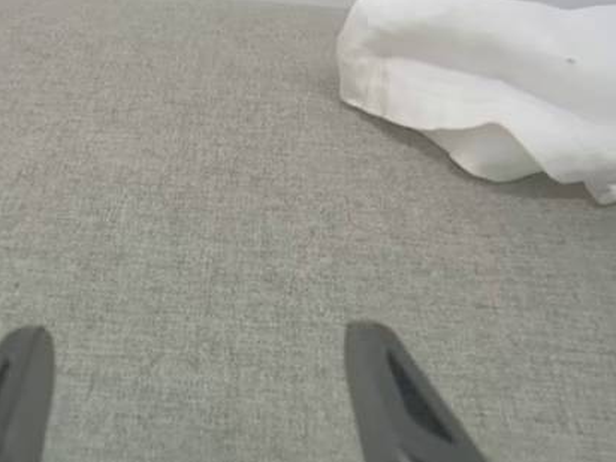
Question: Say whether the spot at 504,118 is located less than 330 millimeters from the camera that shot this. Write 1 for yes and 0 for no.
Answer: 1

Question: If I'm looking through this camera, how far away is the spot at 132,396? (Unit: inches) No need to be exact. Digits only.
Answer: 6

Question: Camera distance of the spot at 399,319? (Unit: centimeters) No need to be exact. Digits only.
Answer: 19

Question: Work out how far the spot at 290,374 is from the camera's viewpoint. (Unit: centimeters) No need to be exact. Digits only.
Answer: 18

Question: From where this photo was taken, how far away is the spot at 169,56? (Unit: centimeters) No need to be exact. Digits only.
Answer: 29

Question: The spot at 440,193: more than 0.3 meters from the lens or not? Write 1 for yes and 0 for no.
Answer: 0

